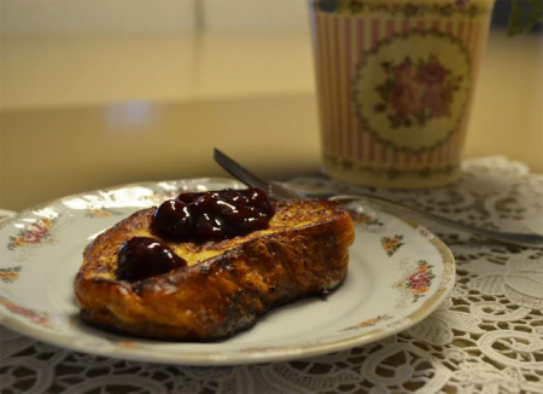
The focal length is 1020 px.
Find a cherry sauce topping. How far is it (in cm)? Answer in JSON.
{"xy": [214, 214], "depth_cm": 42.6}
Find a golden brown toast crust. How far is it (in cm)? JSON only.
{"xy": [216, 274], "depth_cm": 39.3}
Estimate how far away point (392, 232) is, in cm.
47.9
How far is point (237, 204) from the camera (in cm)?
43.2
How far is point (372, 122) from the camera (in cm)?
60.4
